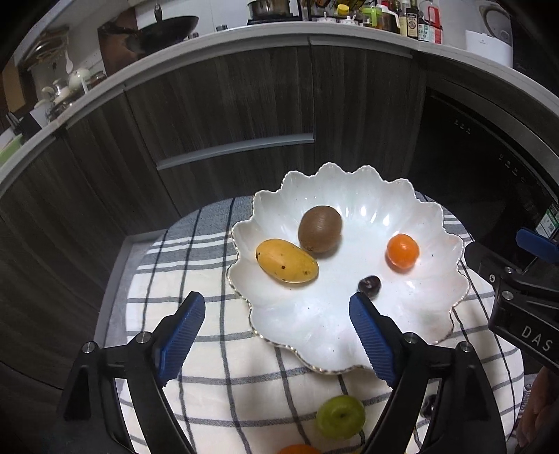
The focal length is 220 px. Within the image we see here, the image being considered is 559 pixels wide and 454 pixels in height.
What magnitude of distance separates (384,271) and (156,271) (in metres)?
0.338

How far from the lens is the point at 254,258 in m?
0.256

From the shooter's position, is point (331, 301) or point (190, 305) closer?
point (190, 305)

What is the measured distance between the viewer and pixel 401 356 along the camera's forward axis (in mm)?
61

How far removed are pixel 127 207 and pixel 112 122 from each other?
41.7 cm

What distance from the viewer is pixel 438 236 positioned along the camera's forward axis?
0.754 feet

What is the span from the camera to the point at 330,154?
2.376ft

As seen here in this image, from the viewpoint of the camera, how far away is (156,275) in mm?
297

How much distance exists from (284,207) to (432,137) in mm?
642

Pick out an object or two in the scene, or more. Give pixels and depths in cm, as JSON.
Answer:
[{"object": "small dark plum", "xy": [369, 282], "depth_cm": 22.0}, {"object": "white scalloped bowl", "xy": [349, 363], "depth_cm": 15.6}, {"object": "yellow mango", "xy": [287, 260], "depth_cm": 23.9}, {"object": "orange tangerine", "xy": [403, 250], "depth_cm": 23.2}, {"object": "green apple", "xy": [341, 416], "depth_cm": 13.2}, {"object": "brown kiwi", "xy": [320, 229], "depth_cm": 25.9}]

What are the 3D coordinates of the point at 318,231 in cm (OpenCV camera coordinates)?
(5.1, -0.8, 26.0)

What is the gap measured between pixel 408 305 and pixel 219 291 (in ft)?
0.801

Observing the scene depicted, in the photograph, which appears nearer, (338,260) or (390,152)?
(338,260)

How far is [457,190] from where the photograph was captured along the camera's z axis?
478mm

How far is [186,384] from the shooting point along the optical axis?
19.2 centimetres

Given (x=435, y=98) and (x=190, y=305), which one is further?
(x=435, y=98)

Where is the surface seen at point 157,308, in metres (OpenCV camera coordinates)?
(-0.170, 0.101, 0.260)

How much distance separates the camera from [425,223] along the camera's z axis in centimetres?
24.9
